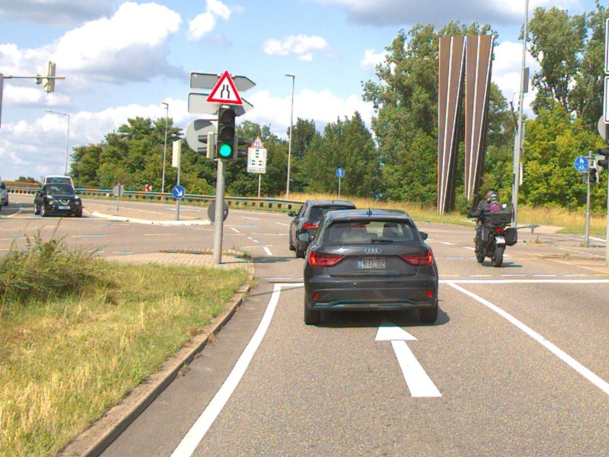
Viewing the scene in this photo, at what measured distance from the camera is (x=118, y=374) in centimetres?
754

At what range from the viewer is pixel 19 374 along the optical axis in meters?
7.34

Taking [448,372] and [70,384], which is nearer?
[70,384]

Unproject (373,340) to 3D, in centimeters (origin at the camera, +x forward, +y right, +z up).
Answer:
(1053, 78, -121)

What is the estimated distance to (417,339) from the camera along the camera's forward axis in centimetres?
1033

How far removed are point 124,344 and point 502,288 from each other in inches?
351

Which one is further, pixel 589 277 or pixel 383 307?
pixel 589 277

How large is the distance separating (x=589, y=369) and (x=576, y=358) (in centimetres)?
49

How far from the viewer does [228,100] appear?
21421 millimetres

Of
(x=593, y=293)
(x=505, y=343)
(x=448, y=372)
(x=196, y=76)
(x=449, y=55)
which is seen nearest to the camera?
(x=448, y=372)

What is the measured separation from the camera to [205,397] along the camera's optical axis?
7598 mm

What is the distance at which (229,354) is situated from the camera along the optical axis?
947 centimetres

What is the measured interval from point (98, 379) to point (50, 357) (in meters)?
1.03

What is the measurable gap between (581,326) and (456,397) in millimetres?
4483

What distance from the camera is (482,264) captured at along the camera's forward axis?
21740 mm

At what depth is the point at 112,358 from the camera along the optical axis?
26.8ft

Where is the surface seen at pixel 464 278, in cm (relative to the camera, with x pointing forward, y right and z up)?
(1795, 313, -94)

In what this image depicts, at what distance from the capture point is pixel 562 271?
1958cm

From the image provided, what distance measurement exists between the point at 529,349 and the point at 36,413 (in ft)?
17.3

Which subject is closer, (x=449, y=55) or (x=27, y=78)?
(x=27, y=78)

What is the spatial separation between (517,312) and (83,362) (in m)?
6.75

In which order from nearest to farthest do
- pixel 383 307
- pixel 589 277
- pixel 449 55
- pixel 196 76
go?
pixel 383 307
pixel 589 277
pixel 196 76
pixel 449 55

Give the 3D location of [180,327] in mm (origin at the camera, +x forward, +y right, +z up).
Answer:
(10237, -1330, -1020)
